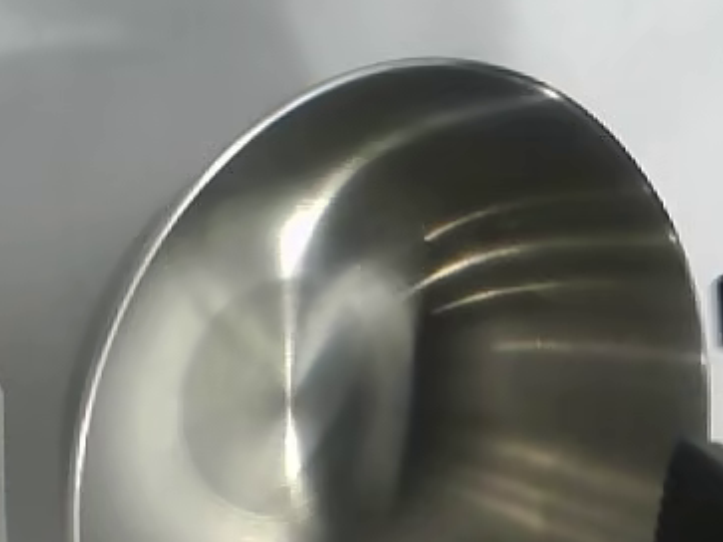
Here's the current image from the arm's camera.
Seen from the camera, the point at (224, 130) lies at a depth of 13.6 in.
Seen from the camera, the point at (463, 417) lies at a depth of 14.2 in.
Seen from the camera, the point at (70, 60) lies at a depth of 12.4 in.
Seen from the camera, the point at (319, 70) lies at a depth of 14.4 in.
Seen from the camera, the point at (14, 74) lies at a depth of 12.0 in.
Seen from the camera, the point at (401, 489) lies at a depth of 14.3 in.
